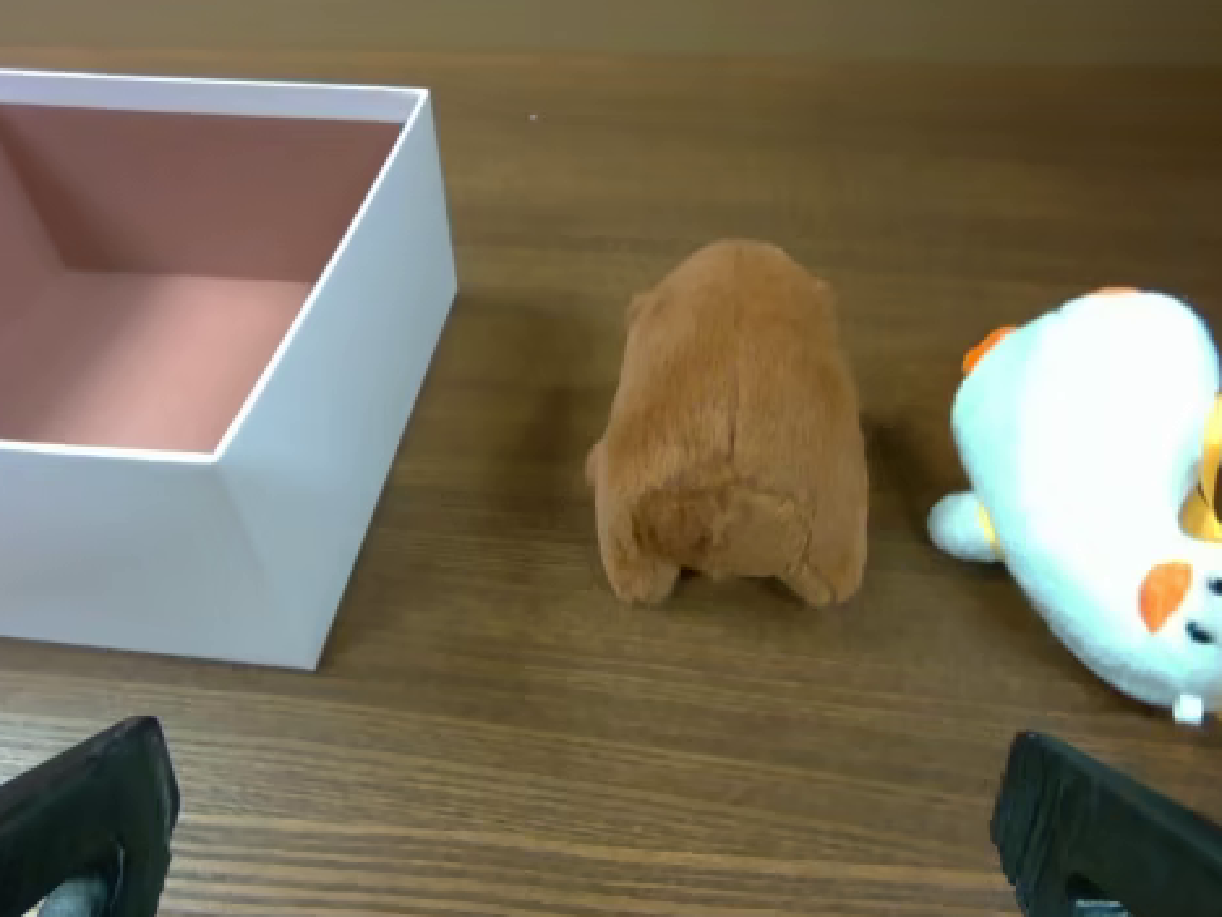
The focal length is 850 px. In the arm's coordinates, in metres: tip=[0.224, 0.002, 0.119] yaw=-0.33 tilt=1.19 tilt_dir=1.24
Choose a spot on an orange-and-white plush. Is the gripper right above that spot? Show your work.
Orange-and-white plush: pixel (1097, 424)
Where the gripper would land: below the picture
Gap right in the picture ≈ 0.141 m
Gap up in the picture ≈ 0.132 m
Picture right, in the arm's axes = (cos(yaw), sin(yaw)) = (cos(-0.33), sin(-0.33)) = (0.946, -0.324)
Picture up, in the arm's axes = (-sin(yaw), cos(yaw)) = (0.324, 0.946)
Move = gap right × picture right + gap up × picture up = 0.141 × (0.946, -0.324) + 0.132 × (0.324, 0.946) = (0.176, 0.079) m
Target = tip + move = (0.224, 0.002) + (0.176, 0.079) = (0.400, 0.081) m
Distance to move = √(0.176² + 0.079²) = 0.193 m
Lined up (within 0.02 m)? 0.193 ≥ 0.02, so no
